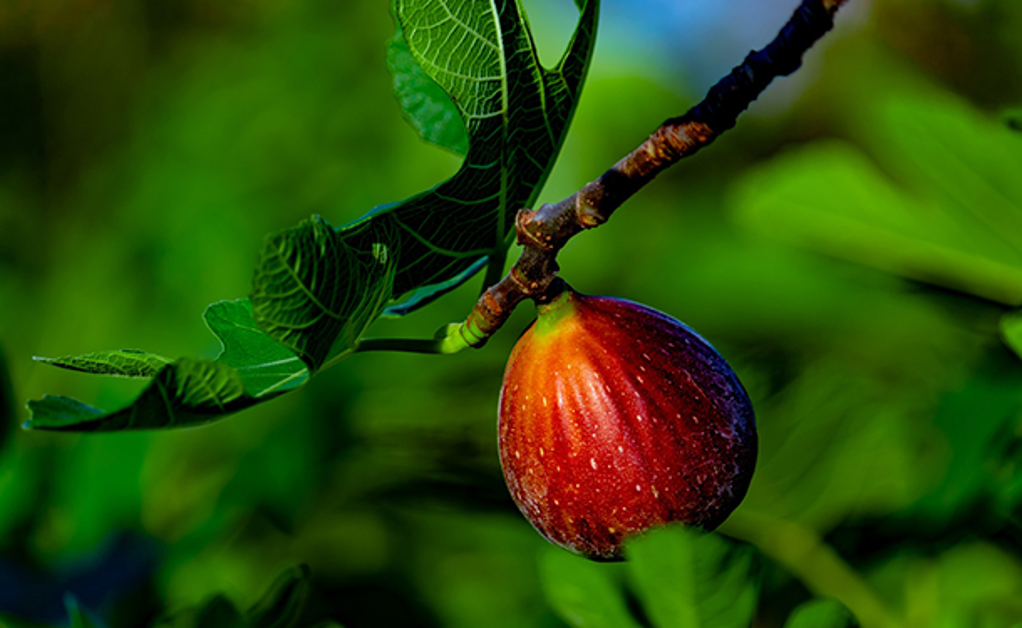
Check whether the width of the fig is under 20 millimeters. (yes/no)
no
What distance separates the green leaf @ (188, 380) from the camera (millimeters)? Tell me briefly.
Approximately 232 millimeters.
